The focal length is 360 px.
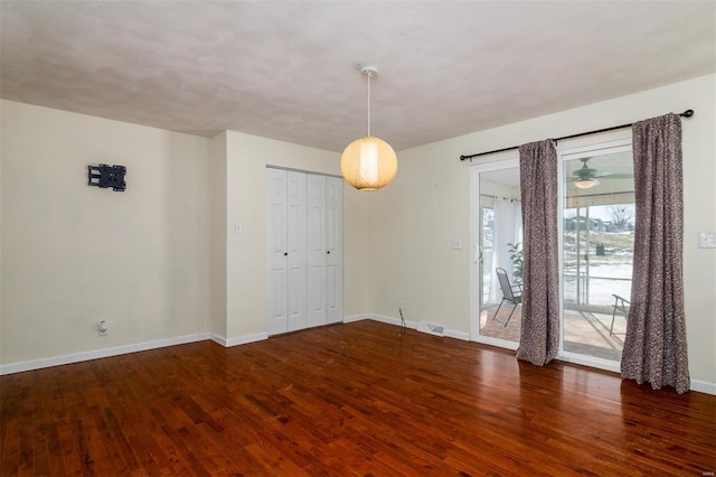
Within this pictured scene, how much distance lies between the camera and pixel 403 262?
533cm

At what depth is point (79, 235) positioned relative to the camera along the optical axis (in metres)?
3.78

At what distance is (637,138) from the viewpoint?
10.4ft

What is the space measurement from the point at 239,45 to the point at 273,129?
6.07 ft

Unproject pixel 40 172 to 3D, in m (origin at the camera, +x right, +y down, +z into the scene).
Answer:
(-3.10, -0.64, 3.56)

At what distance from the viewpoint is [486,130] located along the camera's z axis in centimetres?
435

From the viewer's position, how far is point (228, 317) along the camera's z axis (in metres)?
4.32

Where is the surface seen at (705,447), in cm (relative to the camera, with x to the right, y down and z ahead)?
(208, 125, 218)

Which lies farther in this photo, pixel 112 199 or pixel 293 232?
pixel 293 232

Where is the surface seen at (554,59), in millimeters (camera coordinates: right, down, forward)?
(1427, -1297, 2650)

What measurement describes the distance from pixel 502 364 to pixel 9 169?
16.7 feet

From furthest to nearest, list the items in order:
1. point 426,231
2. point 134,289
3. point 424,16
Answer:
1. point 426,231
2. point 134,289
3. point 424,16

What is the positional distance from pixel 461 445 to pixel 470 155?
331 cm

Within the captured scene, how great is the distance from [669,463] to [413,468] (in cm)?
143

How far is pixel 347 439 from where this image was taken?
2283mm

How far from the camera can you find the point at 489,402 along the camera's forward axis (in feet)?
9.18

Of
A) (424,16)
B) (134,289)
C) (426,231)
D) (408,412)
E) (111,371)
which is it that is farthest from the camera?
(426,231)

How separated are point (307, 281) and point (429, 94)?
9.90ft

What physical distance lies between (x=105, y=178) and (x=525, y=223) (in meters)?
4.48

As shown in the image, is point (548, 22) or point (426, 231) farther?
point (426, 231)

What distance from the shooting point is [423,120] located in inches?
156

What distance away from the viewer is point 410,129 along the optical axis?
169 inches

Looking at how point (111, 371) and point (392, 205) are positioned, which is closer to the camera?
point (111, 371)
